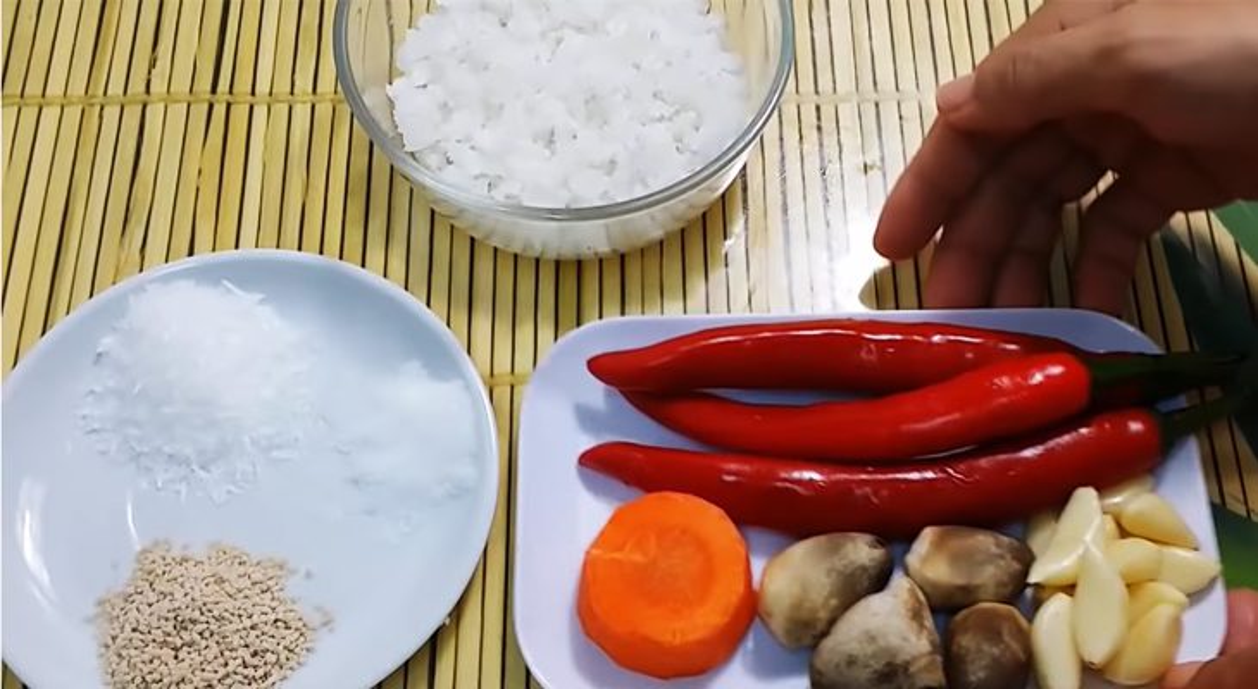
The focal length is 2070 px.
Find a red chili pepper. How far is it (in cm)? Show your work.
Pixel: (924, 410)
Opposite edges: (635, 405), (1229, 369)
Apparent size = √((1229 − 635)² + (405 − 369)²) = 595 px
Physical size ≈ 14.2 cm
Depth = focal length × physical size / apparent size = 2070 × 14.2 / 595 = 49.4 cm
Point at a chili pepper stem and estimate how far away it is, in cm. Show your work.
Pixel: (1158, 374)
Opposite edges: (1093, 379), (1239, 366)
Apparent size = √((1239 − 1093)² + (379 − 366)²) = 147 px
Physical size ≈ 3.5 cm
Depth = focal length × physical size / apparent size = 2070 × 3.5 / 147 = 49.3 cm
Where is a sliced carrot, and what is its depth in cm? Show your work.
Pixel: (667, 586)
Opposite edges: (659, 677), (676, 493)
Apparent size = √((676 − 659)² + (677 − 493)²) = 185 px
Physical size ≈ 4.3 cm
Depth = focal length × physical size / apparent size = 2070 × 4.3 / 185 = 48.1 cm
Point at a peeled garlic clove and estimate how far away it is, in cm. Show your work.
Pixel: (1098, 610)
Opposite edges: (1095, 548), (1100, 665)
Apparent size = √((1100 − 1095)² + (665 − 548)²) = 117 px
Physical size ≈ 2.7 cm
Depth = focal length × physical size / apparent size = 2070 × 2.7 / 117 = 47.8 cm
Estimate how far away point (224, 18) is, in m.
0.584
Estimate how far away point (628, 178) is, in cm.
52.7
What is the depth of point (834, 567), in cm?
47.6
